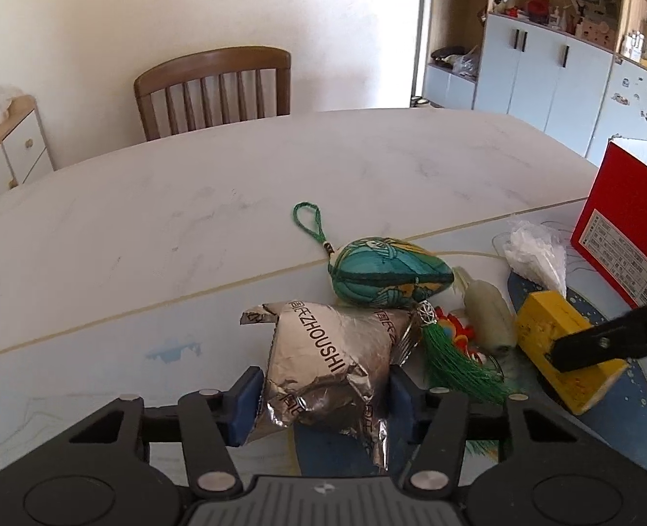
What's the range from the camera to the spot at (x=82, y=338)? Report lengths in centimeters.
20.1 cm

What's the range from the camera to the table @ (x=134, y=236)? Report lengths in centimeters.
28.1 cm

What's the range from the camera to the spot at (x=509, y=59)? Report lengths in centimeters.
193.2 cm

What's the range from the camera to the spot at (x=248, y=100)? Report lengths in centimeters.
102.3 cm

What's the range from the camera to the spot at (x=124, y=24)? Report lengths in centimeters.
75.2 cm

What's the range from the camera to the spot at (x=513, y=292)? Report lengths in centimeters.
24.0 cm

